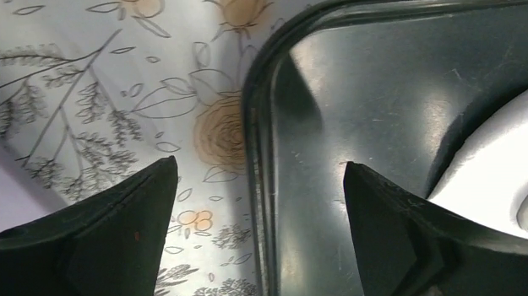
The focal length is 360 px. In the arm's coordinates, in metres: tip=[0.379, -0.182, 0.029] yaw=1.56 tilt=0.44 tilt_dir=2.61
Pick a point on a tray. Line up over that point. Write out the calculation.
Tray: at (382, 74)
Where the gripper would land: (252, 149)
Offset right in the picture ≈ 0.058 m
Offset up in the picture ≈ 0.032 m
Picture right, in the arm's axes = (cos(yaw), sin(yaw)) = (cos(1.56), sin(1.56)) = (0.011, 1.000)
Picture up, in the arm's axes = (-sin(yaw), cos(yaw)) = (-1.000, 0.011)
Move = offset right * picture right + offset up * picture up = 0.058 * (0.011, 1.000) + 0.032 * (-1.000, 0.011) = (-0.031, 0.058) m
Target = tip + move = (0.379, -0.182) + (-0.031, 0.058) = (0.348, -0.124) m
Distance to move = sqrt((-0.031)^2 + 0.058^2) = 0.066 m
Lined up already (within 0.02 m)? 0.066 >= 0.02, so no
